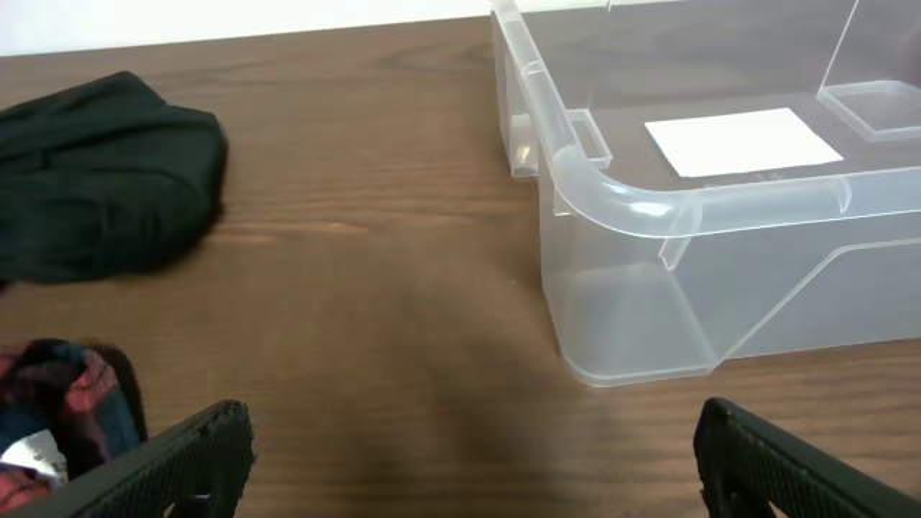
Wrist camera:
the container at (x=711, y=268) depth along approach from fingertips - 3.1 in.
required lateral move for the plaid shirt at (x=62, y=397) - Left.
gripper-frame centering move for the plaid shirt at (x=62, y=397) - 7.7 in left and 3.5 in down.
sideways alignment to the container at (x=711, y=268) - 3.5 in right.
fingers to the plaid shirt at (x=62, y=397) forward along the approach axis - 4.0 in.
